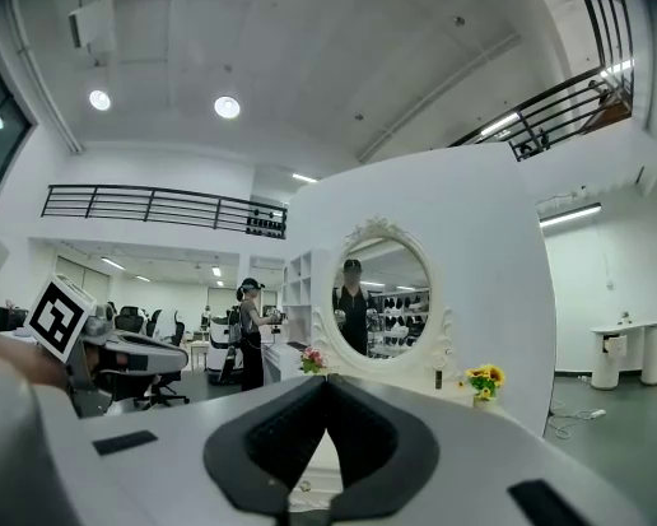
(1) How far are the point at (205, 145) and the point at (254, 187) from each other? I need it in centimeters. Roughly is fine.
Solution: 163cm.
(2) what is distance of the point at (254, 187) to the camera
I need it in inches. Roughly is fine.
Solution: 190in.
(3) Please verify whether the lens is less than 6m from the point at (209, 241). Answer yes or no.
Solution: Yes.
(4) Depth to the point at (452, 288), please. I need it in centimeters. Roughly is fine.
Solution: 89cm.
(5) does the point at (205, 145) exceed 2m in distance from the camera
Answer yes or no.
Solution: Yes.
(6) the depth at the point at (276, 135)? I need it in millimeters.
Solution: 4409mm.
